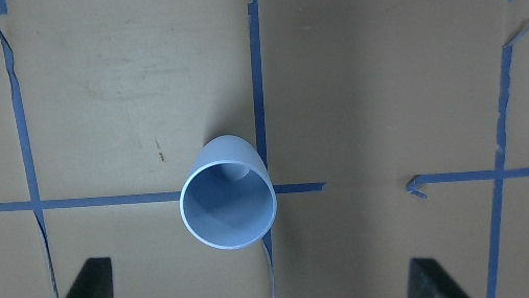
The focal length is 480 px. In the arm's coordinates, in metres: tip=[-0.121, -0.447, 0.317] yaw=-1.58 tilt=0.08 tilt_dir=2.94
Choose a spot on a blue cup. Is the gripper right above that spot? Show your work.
Blue cup: pixel (229, 199)
Where the gripper would land: (239, 90)
Error right in the picture ≈ -0.011 m
Error up in the picture ≈ -0.103 m
Picture right, in the arm's axes = (cos(yaw), sin(yaw)) = (cos(-1.58), sin(-1.58)) = (-0.009, -1.000)
Picture up, in the arm's axes = (-sin(yaw), cos(yaw)) = (1.000, -0.009)
Move = error right × picture right + error up × picture up = -0.011 × (-0.009, -1.000) + (-0.103) × (1.000, -0.009) = (-0.103, 0.012) m
New position = tip + move = (-0.121, -0.447) + (-0.103, 0.012) = (-0.224, -0.435) m
Distance to move = √((-0.103)² + 0.012²) = 0.104 m
Lined up (within 0.02 m)? 0.104 ≥ 0.02, so no
